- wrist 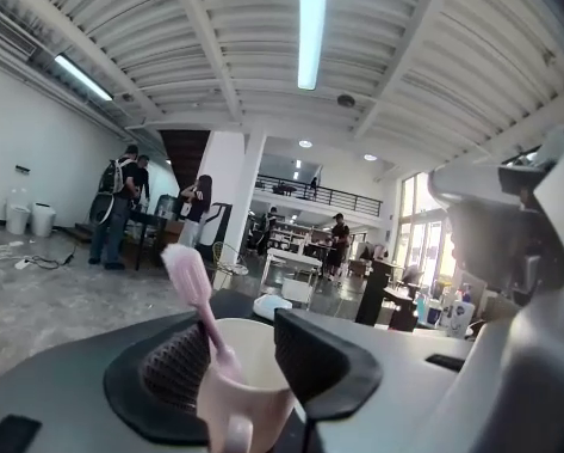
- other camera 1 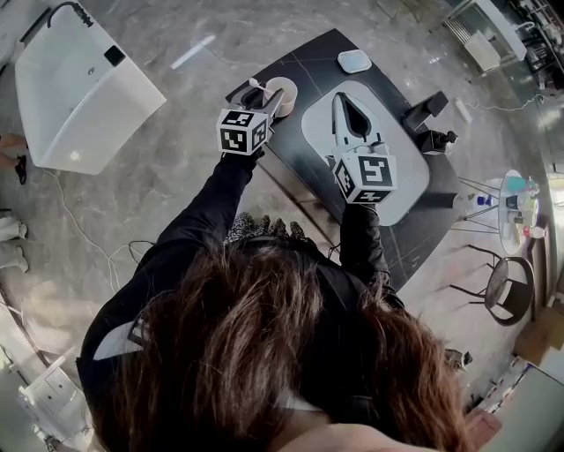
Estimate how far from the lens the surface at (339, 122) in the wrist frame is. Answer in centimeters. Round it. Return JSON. {"estimate_cm": 260}
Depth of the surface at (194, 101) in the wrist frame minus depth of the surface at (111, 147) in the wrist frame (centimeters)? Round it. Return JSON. {"estimate_cm": -48}
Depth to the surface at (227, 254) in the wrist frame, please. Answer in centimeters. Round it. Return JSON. {"estimate_cm": 251}
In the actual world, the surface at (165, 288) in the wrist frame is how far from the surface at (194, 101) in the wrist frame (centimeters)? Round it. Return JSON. {"estimate_cm": 297}
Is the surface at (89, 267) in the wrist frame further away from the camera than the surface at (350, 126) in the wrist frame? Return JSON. {"estimate": false}
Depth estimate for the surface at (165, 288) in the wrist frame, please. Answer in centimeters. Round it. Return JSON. {"estimate_cm": 191}
